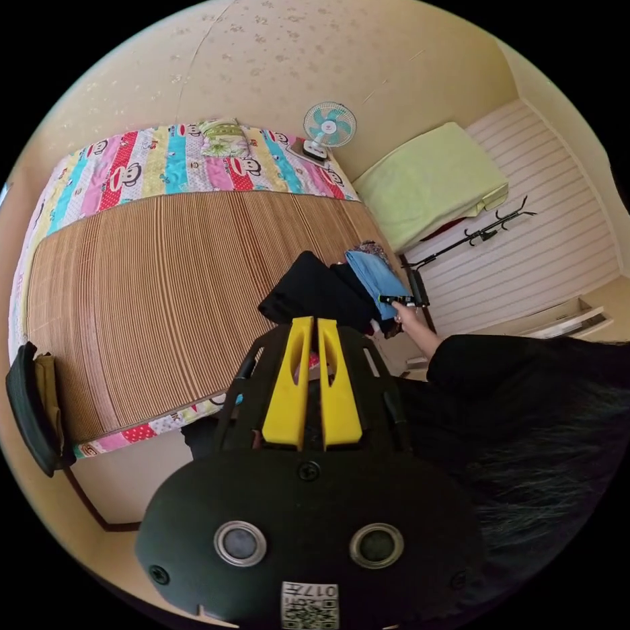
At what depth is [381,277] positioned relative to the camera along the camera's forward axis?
730 millimetres

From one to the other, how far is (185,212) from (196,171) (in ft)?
0.86

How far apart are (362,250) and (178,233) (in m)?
0.76

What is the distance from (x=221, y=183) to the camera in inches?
25.31

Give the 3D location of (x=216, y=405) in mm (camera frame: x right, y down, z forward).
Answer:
(-294, 266, 479)

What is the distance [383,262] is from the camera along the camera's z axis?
2.630 ft

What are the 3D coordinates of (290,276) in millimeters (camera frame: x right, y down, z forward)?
(-82, -126, 613)

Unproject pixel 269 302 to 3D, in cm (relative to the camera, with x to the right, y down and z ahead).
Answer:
(-14.4, -4.2, 59.6)

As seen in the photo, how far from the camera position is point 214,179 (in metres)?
0.63

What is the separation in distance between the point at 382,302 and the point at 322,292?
226mm

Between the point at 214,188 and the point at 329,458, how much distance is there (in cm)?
90.8

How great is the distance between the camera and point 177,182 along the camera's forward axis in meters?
0.53

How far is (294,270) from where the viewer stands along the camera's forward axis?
2.030ft

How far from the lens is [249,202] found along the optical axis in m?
0.69

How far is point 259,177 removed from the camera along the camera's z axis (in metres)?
0.76

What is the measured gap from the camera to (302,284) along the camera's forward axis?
60.8 cm

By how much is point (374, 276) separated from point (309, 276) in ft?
0.89
